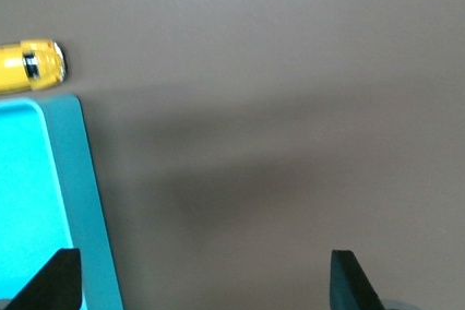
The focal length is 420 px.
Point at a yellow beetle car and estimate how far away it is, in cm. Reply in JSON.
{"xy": [26, 64], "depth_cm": 40.0}
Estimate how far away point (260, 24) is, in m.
0.419
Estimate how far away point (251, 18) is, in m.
0.418
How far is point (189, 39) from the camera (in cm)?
42.1
